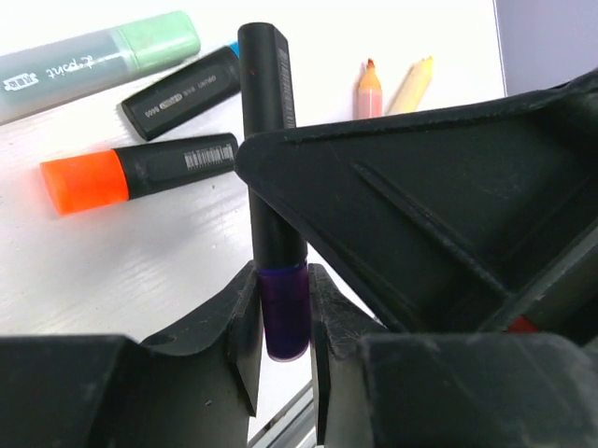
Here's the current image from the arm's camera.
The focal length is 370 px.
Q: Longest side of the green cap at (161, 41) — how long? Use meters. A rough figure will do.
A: 0.04
